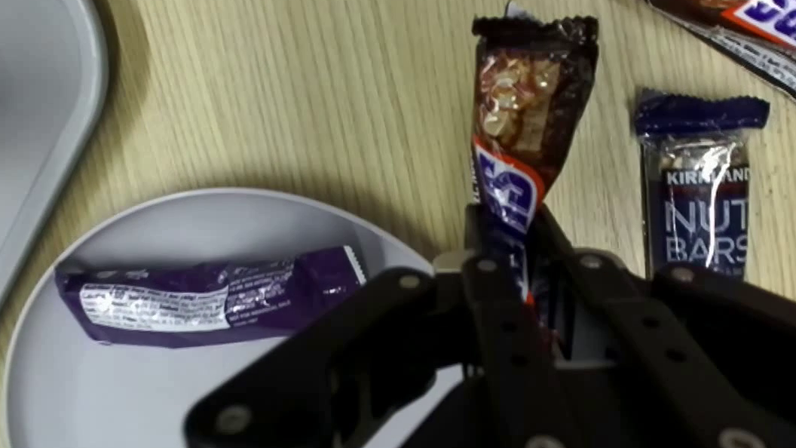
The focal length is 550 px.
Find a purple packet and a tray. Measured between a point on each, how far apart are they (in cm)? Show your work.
Purple packet: at (210, 303), depth ≈ 23.5 cm
Tray: at (9, 20), depth ≈ 25.5 cm
Gap across the image ≈ 16.1 cm
Depth gap = 25.5 - 23.5 = 2.0 cm
Distance = √(gap across the image² + depth gap²) = √(16.1² + 2.0²) = 16.2 cm
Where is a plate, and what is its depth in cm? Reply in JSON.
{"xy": [99, 400], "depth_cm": 28.4}
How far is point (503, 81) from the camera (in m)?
0.140
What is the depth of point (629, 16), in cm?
21.9
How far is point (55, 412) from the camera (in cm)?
28.5
